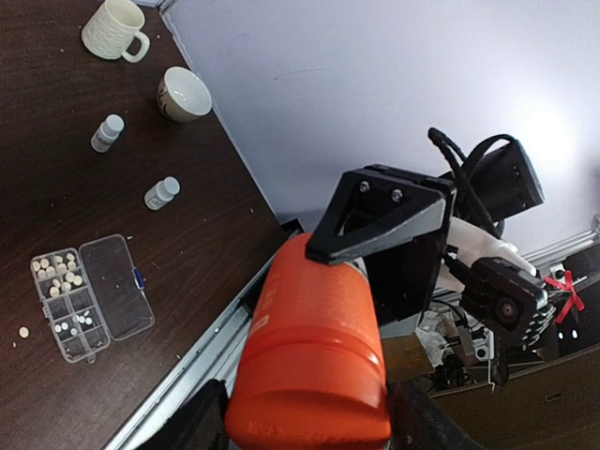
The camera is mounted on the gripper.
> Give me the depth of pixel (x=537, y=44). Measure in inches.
17.6
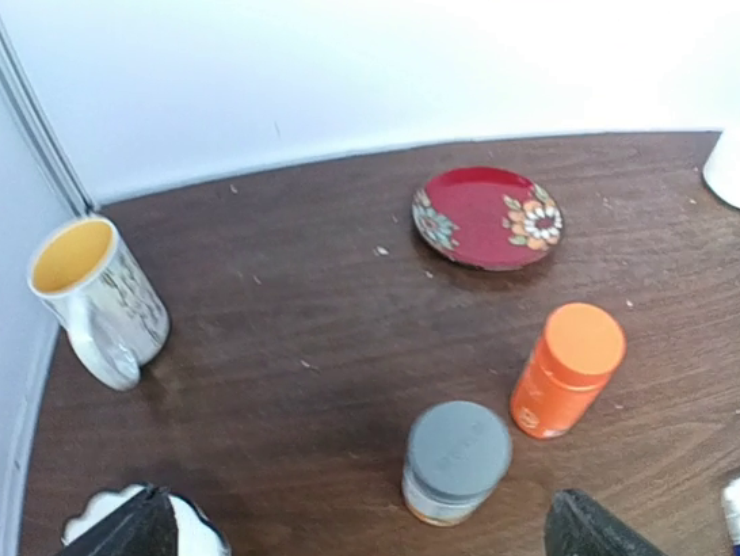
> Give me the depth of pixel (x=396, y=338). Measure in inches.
15.3
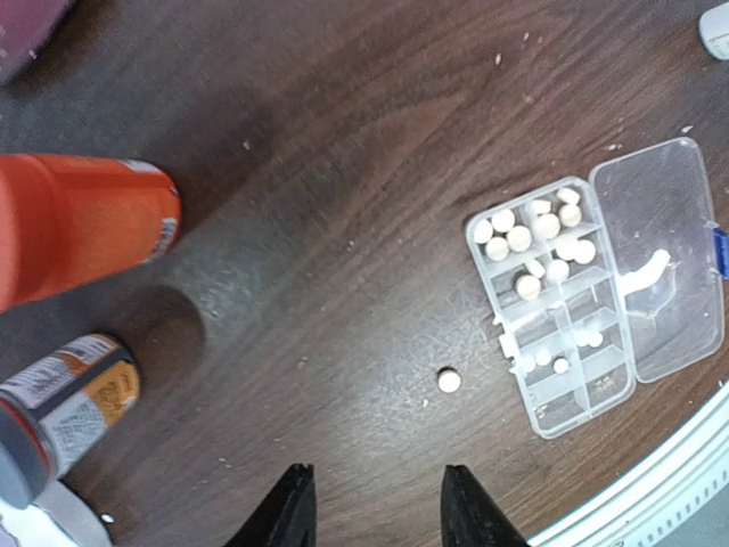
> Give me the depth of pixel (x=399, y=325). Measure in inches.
7.5
